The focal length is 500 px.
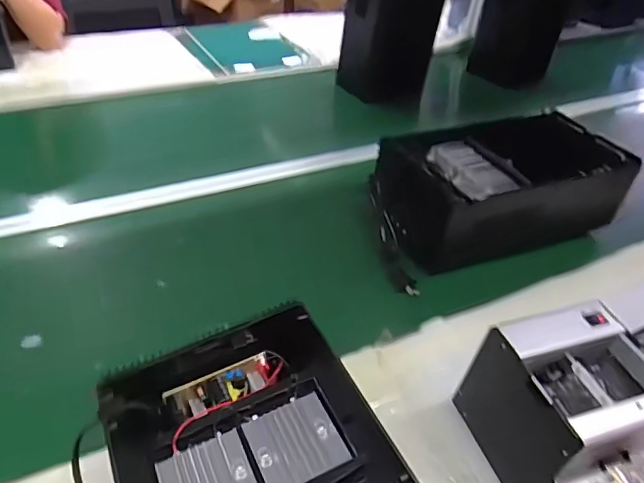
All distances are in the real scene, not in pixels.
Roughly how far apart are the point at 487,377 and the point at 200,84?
100.3cm

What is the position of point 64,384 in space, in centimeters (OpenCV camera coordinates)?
(-33.5, 18.5, 62.8)

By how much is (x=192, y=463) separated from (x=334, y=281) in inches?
16.24

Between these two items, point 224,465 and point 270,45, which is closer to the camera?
point 224,465

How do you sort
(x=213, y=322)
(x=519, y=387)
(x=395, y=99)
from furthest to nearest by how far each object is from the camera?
(x=395, y=99)
(x=213, y=322)
(x=519, y=387)

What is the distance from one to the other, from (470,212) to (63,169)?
137.8 centimetres

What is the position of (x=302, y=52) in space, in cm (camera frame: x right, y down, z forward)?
(-6.2, -56.7, 150.9)

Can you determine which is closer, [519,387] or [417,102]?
[519,387]

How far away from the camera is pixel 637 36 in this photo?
216.3 centimetres

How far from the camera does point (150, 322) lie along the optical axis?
2.334 ft

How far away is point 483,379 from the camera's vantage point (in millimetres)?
513

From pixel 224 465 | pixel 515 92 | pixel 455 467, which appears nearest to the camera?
pixel 224 465

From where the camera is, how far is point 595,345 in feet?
1.710

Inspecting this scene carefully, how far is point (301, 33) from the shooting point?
1.564 meters

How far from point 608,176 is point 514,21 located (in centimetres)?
84.1

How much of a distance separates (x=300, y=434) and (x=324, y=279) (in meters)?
0.369

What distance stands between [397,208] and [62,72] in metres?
0.951

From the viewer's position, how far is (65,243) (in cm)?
74.2

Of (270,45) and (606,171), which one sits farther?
(270,45)

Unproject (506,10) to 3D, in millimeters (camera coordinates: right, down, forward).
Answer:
(506, -639, 1439)

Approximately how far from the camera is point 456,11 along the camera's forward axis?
65.94 inches

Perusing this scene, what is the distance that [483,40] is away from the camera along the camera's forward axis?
150.8cm

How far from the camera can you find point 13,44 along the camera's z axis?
126.3cm
